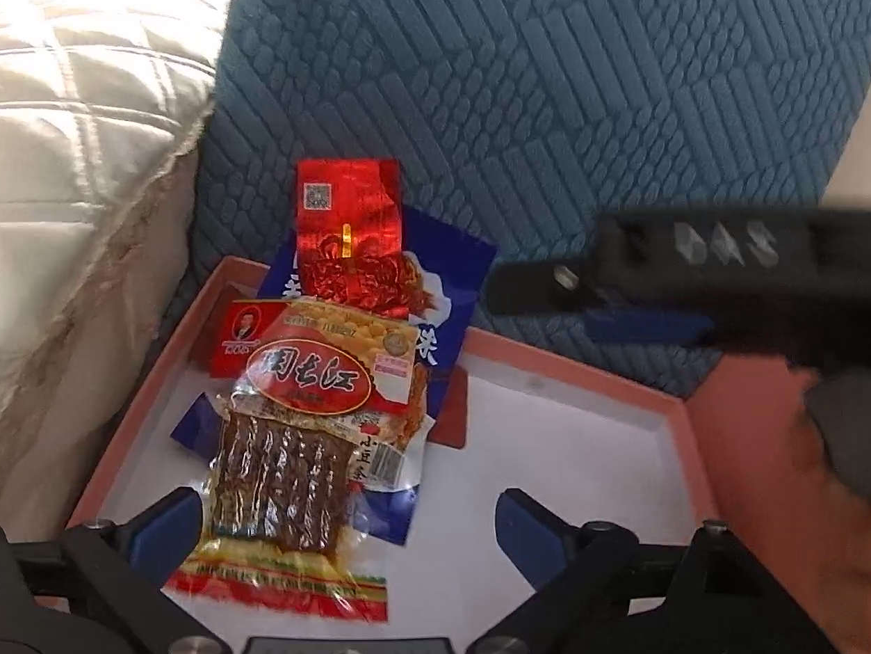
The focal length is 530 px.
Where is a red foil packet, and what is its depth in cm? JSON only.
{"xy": [349, 202], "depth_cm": 26.1}
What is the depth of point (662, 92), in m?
0.206
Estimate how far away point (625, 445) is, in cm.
30.3
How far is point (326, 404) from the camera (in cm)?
23.4
